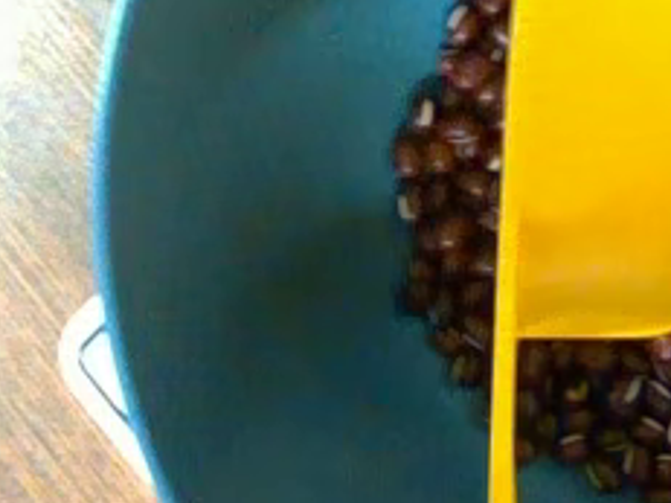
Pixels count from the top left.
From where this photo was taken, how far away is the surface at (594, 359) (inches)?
6.4

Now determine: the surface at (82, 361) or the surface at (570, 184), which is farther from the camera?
surface at (82, 361)

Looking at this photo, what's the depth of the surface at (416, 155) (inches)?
6.8

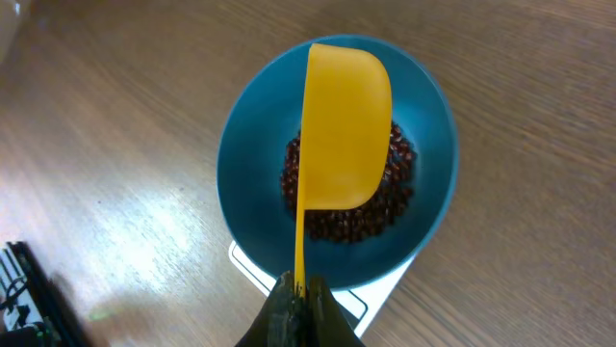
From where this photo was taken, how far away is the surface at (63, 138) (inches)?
20.9

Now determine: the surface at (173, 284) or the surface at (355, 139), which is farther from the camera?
surface at (173, 284)

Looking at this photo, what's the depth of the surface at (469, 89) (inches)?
10.6

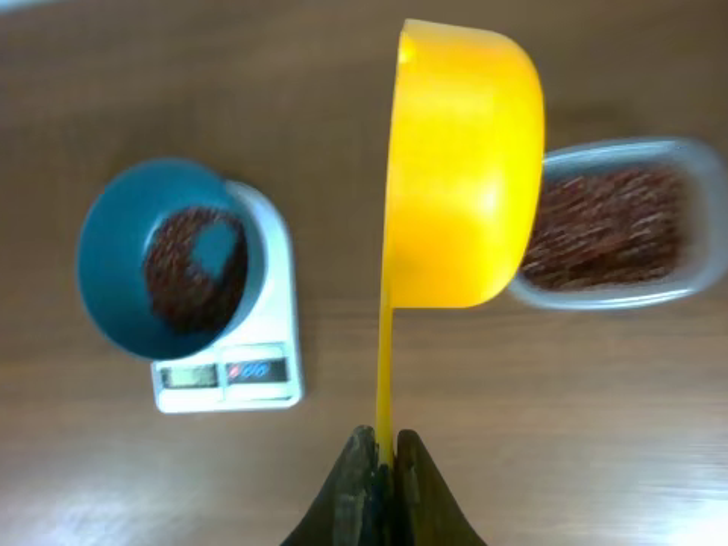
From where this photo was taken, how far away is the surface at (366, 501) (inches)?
2.7

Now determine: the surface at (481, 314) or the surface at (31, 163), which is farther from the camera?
surface at (31, 163)

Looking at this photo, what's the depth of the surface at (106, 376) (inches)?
21.6

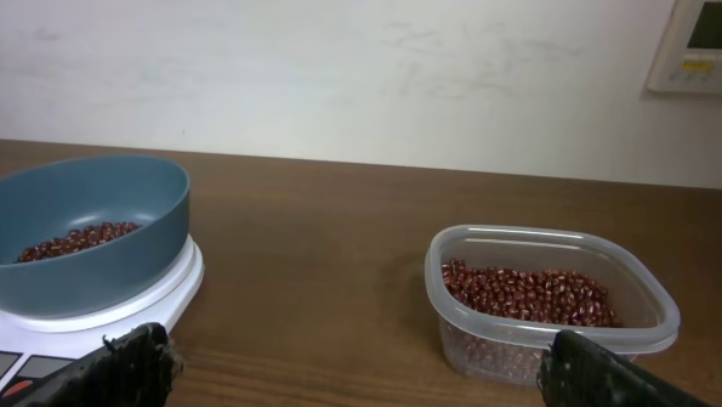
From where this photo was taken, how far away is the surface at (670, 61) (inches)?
19.6

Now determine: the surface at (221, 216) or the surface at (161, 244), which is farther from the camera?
surface at (221, 216)

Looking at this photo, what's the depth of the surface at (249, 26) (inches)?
21.8

